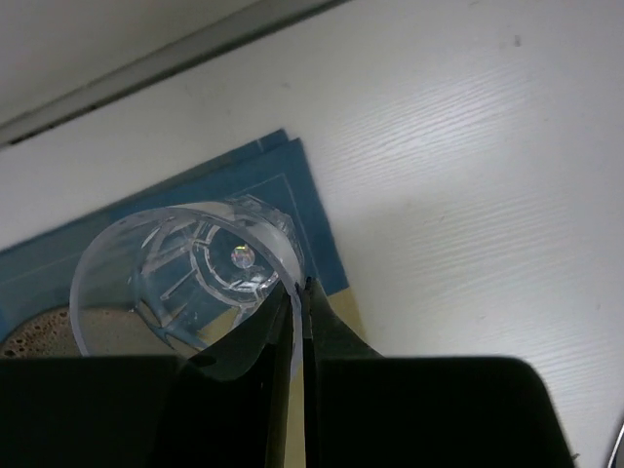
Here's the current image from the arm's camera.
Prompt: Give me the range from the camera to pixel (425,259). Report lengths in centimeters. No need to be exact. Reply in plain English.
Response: The camera sees pixel (425,259) at a depth of 27 centimeters.

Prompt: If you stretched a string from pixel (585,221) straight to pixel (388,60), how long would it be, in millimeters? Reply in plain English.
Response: The segment joining pixel (585,221) and pixel (388,60) has a length of 169 millimeters.

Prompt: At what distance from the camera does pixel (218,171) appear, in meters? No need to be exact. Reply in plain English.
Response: From the viewpoint of this photo, pixel (218,171) is 0.29 meters away.

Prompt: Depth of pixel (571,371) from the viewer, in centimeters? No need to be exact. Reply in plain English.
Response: Relative to the camera, pixel (571,371) sits at a depth of 26 centimeters.

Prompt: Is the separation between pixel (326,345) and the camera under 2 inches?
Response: No

